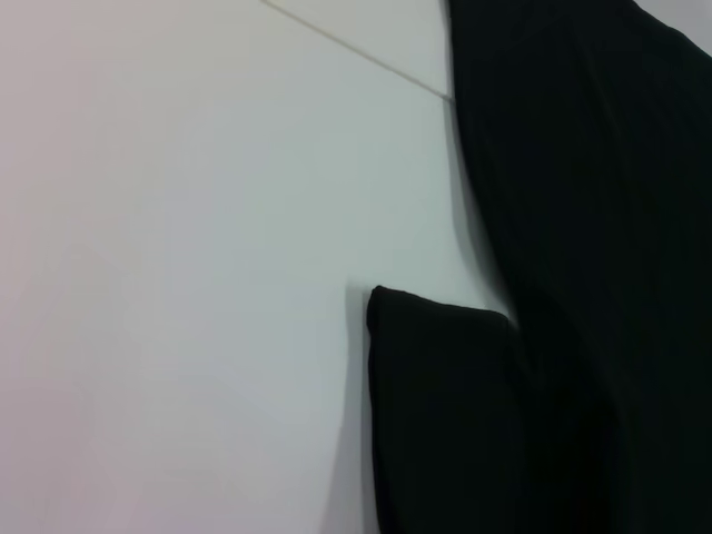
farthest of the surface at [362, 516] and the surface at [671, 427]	The surface at [671, 427]
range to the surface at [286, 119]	29.2 centimeters
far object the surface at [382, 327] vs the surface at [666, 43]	The surface at [666, 43]
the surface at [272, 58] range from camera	31.1 centimeters
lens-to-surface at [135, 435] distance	18.7 centimeters
